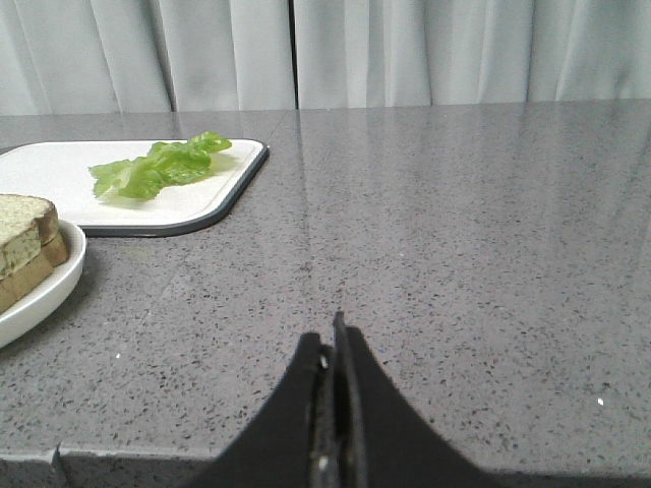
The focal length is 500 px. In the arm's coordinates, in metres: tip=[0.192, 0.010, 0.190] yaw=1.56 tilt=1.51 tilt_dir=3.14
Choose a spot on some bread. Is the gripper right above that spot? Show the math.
Bread: at (33, 244)
Spot straight below the gripper: below the image
Error right in the image ≈ -0.186 m
Error up in the image ≈ 0.184 m
Image right, in the arm's axes = (cos(yaw), sin(yaw)) = (cos(1.56), sin(1.56)) = (0.011, 1.000)
Image up, in the arm's axes = (-sin(yaw), cos(yaw)) = (-1.000, 0.011)
Move = error right · image right + error up · image up = -0.186 · (0.011, 1.000) + 0.184 · (-1.000, 0.011) = (-0.186, -0.184) m
New position = tip + move = (0.192, 0.010) + (-0.186, -0.184) = (0.006, -0.174) m
Distance to move = √((-0.186)² + (-0.184)²) = 0.262 m
Lined up (within 0.02 m)? 0.262 ≥ 0.02, so no
